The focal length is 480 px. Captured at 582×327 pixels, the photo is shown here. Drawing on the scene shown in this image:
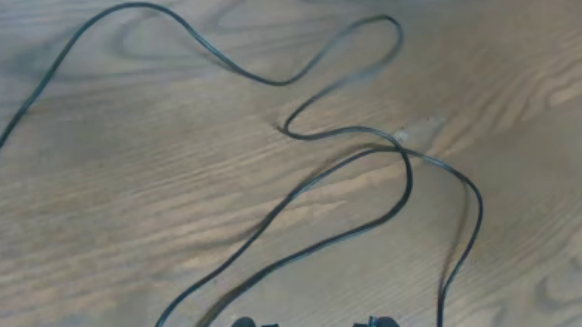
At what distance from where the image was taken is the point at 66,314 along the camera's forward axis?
403mm

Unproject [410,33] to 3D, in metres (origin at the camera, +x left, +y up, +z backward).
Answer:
(-0.161, 0.174, -0.642)

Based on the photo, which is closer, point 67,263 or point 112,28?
point 67,263

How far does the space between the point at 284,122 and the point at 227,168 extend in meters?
0.085

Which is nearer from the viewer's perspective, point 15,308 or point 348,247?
point 15,308

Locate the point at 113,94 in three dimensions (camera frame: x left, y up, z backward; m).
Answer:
(0.176, 0.068, -0.491)

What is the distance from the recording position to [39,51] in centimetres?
48.7

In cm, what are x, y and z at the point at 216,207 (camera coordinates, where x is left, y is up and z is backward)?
(7.2, -4.3, -47.4)

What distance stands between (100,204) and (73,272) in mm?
64

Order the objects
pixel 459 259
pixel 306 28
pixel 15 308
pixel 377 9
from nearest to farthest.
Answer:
1. pixel 15 308
2. pixel 459 259
3. pixel 306 28
4. pixel 377 9

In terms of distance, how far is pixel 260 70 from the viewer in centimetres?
55.2

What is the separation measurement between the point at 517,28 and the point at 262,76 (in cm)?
42.0

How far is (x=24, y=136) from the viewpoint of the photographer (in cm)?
45.2

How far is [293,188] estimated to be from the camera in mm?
505

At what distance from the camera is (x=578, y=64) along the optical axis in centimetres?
71.8

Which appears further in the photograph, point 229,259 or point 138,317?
point 229,259

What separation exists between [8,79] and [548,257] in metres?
0.615

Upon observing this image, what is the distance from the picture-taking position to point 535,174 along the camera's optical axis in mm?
606

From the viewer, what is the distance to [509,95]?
649mm

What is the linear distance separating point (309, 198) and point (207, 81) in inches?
6.60

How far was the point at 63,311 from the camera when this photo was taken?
1.322 ft

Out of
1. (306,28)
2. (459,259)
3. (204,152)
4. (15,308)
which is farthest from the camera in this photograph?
(306,28)

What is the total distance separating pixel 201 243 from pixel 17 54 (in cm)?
25.6
